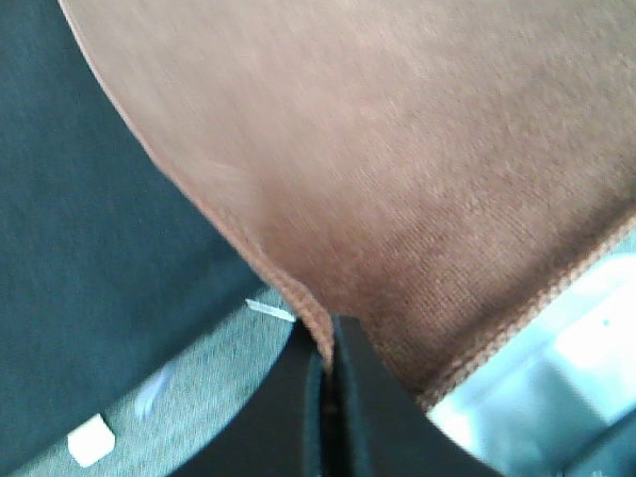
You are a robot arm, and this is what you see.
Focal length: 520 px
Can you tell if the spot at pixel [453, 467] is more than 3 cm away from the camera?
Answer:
Yes.
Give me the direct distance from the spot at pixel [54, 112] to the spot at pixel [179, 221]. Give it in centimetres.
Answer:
9.7 cm or so.
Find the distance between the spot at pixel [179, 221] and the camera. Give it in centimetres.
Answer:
Estimated at 28.9 cm.
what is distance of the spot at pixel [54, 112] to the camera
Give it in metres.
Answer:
0.299 m, roughly.
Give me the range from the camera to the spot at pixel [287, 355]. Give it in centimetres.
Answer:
9.8 cm or so.
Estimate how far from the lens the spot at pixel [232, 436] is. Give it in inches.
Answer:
Maybe 2.9 in.
